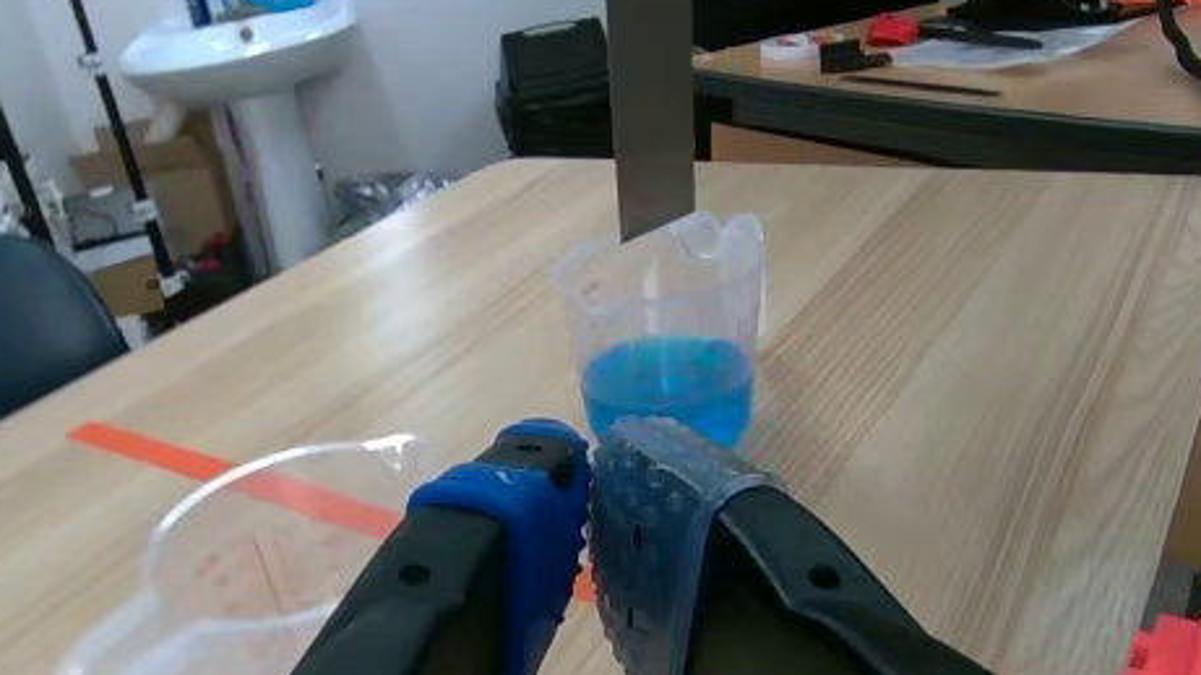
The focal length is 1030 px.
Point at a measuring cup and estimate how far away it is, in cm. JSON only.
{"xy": [665, 306], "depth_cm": 41.7}
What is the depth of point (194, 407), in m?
0.599
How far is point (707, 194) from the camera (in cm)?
80.2
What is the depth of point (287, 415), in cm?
57.2
